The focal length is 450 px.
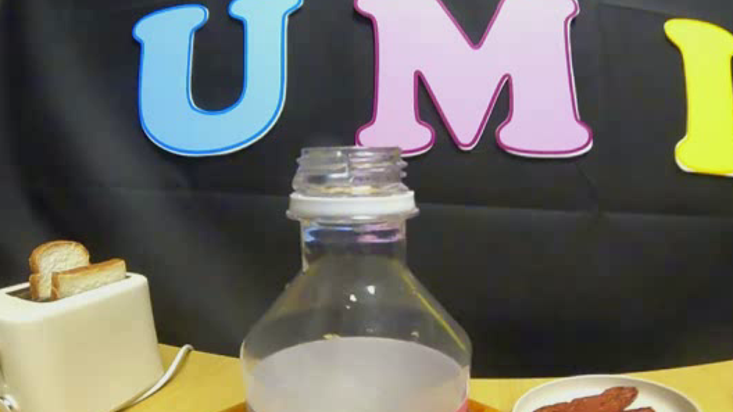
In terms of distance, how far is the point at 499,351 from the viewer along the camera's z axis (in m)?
0.616

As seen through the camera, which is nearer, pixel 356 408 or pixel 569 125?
pixel 356 408

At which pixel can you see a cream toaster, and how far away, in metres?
[70, 368], 0.338 metres

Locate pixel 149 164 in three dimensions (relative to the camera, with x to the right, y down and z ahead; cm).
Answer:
(-36.0, -8.1, 69.4)

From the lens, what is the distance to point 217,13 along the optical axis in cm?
65.9

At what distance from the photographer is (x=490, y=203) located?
0.605 metres

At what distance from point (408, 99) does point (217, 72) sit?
1.003ft

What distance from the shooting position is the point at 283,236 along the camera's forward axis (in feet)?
2.162

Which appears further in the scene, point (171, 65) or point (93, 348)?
point (171, 65)

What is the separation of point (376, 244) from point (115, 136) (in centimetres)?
75.7

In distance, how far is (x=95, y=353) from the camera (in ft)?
1.233

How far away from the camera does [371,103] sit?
2.051 feet

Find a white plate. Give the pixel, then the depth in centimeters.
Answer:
[676,409], 32.8 centimeters

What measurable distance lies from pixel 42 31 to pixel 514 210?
3.345 ft

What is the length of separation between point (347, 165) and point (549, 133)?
555 mm

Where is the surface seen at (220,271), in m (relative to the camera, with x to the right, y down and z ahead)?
(-0.229, 0.116, 0.681)

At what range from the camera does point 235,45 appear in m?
0.656

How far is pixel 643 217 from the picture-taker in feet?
1.868

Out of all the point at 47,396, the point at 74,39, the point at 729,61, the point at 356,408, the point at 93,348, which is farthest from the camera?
the point at 74,39
